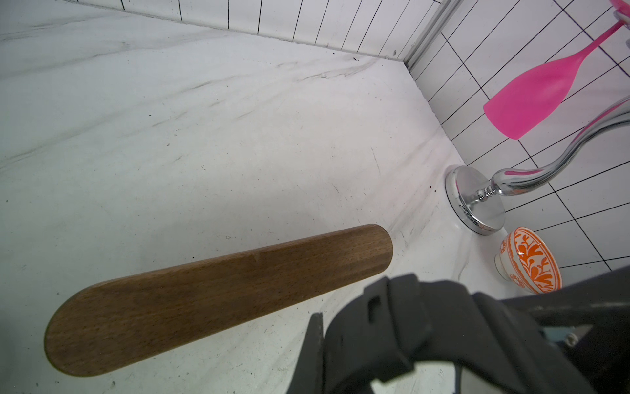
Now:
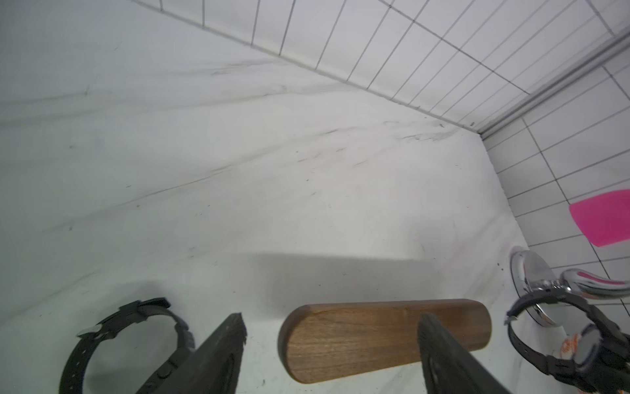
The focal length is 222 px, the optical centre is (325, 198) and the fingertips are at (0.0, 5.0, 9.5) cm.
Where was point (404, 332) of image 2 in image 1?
[259, 278]
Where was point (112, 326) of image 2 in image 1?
out of view
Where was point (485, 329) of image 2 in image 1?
[383, 250]
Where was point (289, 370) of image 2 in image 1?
[57, 367]
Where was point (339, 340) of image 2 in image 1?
[146, 311]
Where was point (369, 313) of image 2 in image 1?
[196, 268]
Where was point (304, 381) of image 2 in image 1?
[87, 374]
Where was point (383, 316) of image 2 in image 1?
[222, 267]
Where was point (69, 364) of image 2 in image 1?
out of view
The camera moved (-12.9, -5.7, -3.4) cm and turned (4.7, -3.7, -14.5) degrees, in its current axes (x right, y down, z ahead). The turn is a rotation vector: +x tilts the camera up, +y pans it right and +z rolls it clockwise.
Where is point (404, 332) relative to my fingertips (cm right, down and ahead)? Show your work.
Same point in image 1: (259, 278)
Lens distortion: small
Corrected for the turn = (259, 278) rotated by (-4.7, 3.7, 14.5) degrees = (252, 279)
Shift in x = 252 - 404 = -152 px
Pixels from centre = 252 - 325 = -73 px
Depth = (focal length × move right - pixels from centre × move ahead) / shift = (222 × (-12.9) - (-73) × (-3.4)) / (-152) = (-2863.8 - 248.2) / (-152) = -3112 / (-152) = 20.5 cm
Right of the camera ≈ 7.3 cm
Down from the camera ≈ 11.6 cm
From the fingertips = (right, down, depth) - fingertips = (7.3, 11.6, 20.5) - (0.0, 5.0, 9.5) = (7.3, 6.6, 11.0) cm
Is that point where the fingertips would close? no
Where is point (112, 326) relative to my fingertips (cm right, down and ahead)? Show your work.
Same point in image 1: out of view, so can't triangulate
Depth by eye ≈ 16.9 cm
Right of the camera ≈ -16.4 cm
Down from the camera ≈ 9.2 cm
From the fingertips = (right, down, depth) - fingertips = (-16.4, 9.2, 16.9) - (0.0, 5.0, 9.5) = (-16.4, 4.2, 7.4) cm
Is that point where the fingertips would close? no
